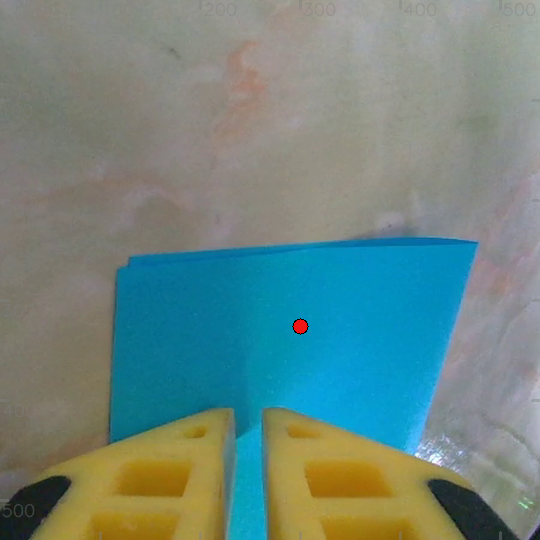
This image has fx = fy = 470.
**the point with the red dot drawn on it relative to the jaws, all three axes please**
right: 1.1 centimeters; up: 1.3 centimeters; forward: 0.8 centimeters

